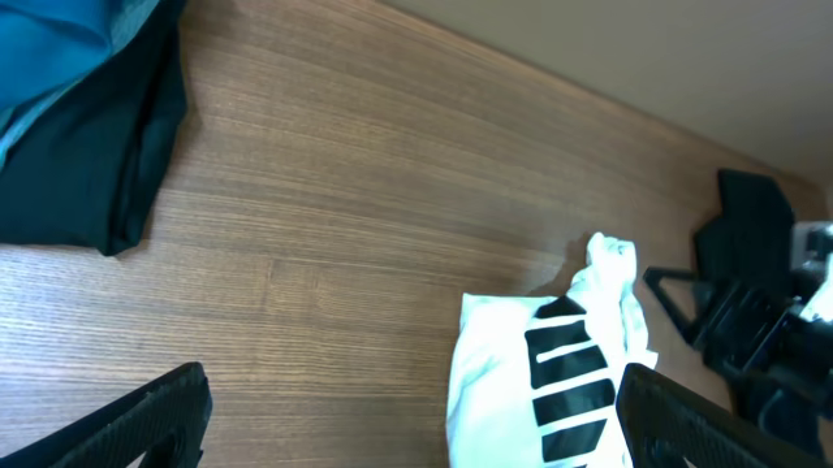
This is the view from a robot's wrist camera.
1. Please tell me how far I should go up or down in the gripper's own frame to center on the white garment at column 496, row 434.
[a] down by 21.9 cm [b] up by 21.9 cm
a
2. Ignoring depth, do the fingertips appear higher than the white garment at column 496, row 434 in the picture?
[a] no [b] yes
b
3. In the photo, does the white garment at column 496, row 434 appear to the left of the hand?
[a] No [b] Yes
a
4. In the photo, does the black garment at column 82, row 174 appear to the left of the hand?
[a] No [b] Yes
b
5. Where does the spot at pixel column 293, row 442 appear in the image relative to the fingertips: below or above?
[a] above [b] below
b
